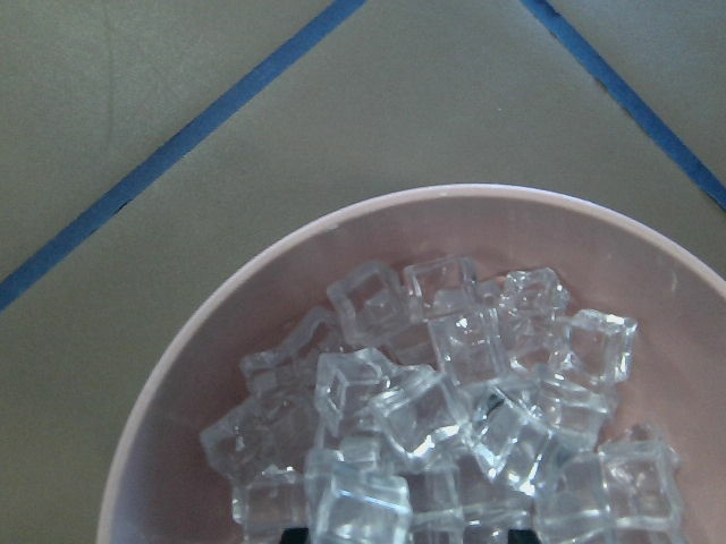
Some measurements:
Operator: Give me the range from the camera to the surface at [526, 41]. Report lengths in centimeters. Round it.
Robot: 25 cm
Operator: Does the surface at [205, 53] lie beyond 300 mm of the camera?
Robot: Nope
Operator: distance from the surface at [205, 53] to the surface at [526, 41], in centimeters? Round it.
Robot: 15 cm
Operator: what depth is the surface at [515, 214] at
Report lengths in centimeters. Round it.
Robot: 15 cm
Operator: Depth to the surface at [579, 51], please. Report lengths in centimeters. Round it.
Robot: 25 cm
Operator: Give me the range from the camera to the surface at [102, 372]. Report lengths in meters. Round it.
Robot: 0.23 m
